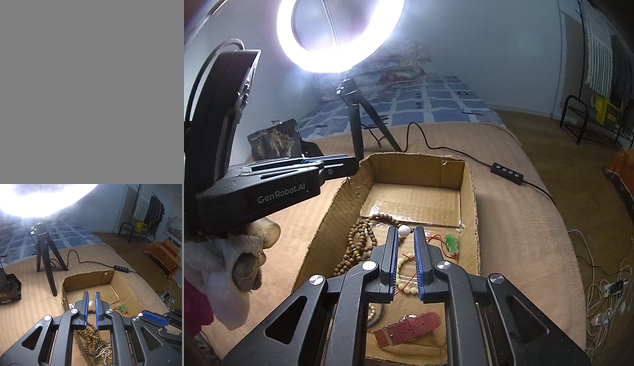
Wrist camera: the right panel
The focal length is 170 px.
Taking depth into account, the black tripod near (358, 124) and the red watch strap near (409, 328) are 30.9 centimeters apart.
For the red watch strap near (409, 328) versus the black tripod near (358, 124), closer to the camera is the red watch strap.
Between the spot at (396, 136) and the white pearl earring near (404, 232), the one more in the foreground is the white pearl earring near (404, 232).
The segment joining the white pearl earring near (404, 232) and the spot at (339, 216) has a length of 9.2 centimeters.
Of the spot at (470, 241) and the spot at (336, 243), the one sitting further away is the spot at (336, 243).
The distance from the camera to the spot at (468, 268) is 15.7 centimeters.
Weighing the spot at (394, 86) against the spot at (534, 217) for camera distance, the nearer is the spot at (534, 217).
